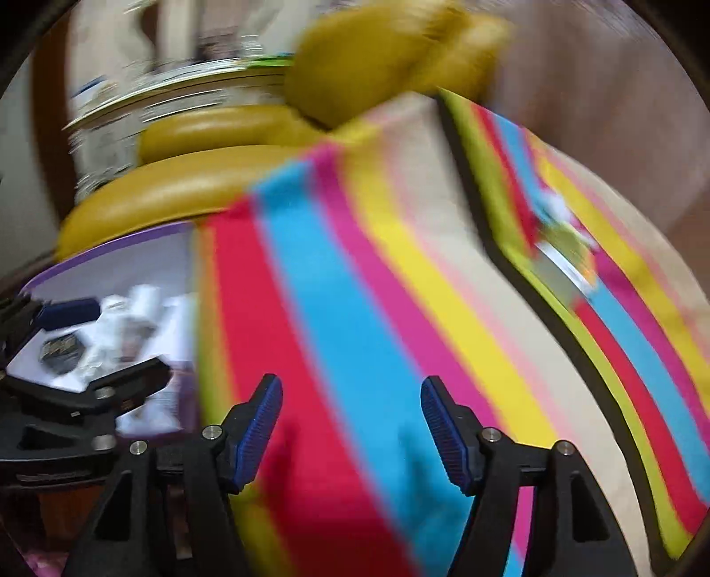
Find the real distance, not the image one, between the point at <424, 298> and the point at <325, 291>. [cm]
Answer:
7.9cm
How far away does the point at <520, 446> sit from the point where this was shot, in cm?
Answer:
7.0cm
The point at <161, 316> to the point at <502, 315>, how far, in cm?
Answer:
28.7cm
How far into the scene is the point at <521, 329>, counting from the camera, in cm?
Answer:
21.1cm
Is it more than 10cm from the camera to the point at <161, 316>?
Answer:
Yep
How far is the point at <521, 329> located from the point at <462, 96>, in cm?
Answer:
36.9cm
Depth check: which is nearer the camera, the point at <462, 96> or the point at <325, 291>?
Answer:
The point at <325, 291>
